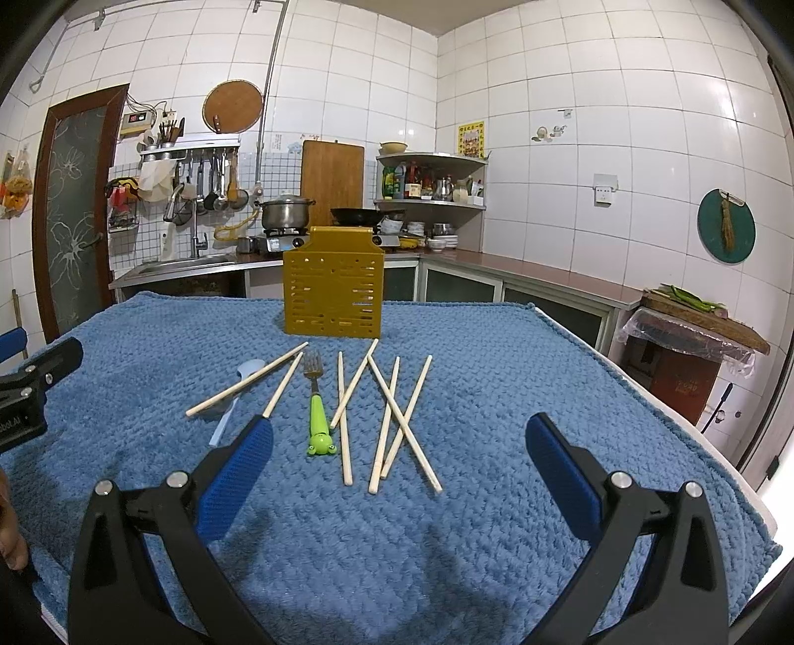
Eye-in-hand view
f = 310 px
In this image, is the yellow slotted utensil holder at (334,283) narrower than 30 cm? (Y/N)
Y
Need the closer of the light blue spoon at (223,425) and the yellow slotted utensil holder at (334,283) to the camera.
The light blue spoon
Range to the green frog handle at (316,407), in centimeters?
27.8 cm
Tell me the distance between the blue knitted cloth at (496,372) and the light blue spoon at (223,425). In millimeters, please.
327 mm
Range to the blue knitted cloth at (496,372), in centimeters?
38.4 cm
